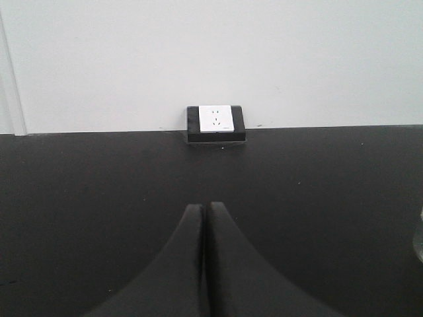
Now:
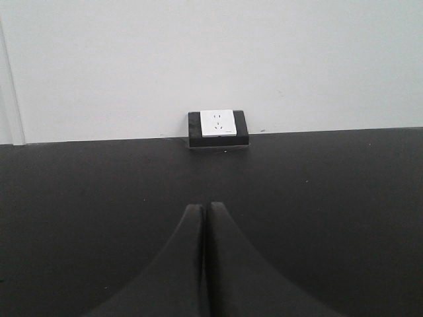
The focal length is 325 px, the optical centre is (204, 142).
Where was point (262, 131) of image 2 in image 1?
[259, 126]
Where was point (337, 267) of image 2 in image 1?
[323, 273]
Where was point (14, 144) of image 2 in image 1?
[16, 134]
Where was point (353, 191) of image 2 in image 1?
[343, 194]
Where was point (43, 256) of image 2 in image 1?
[50, 256]
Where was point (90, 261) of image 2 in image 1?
[95, 262]
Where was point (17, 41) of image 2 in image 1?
[17, 33]
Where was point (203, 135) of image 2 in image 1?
[202, 130]
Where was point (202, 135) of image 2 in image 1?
[200, 130]
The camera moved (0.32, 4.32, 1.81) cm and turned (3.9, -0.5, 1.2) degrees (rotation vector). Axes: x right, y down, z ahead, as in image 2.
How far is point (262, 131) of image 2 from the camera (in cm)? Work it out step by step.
Same point in image 1: (259, 126)
Lens distortion: small
With the camera's turn undone = (259, 126) rotated by (-3.9, 0.5, -1.2) degrees = (262, 147)
Shift in y = 147 - 131 = 16 px
Pixels from centre = 147 - 142 = 5 px
Depth = (focal length * move down - pixels from centre * move ahead) / shift = (325 * 4.32 - 5 * 1.81) / 16 = (1404 - 9.05) / 16 = 1394.95 / 16 = 87.2 cm
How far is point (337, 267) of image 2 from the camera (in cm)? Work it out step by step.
Same point in image 1: (323, 273)
Lens distortion: small
With the camera's turn undone = (323, 273) rotated by (-3.9, 0.5, -1.2) degrees = (333, 297)
Shift in y = 297 - 267 = 30 px
Pixels from centre = 297 - 142 = 155 px
Depth = (focal length * move down - pixels from centre * move ahead) / shift = (325 * 4.32 - 155 * 1.81) / 30 = (1404 - 280.55) / 30 = 1123.45 / 30 = 37.4 cm
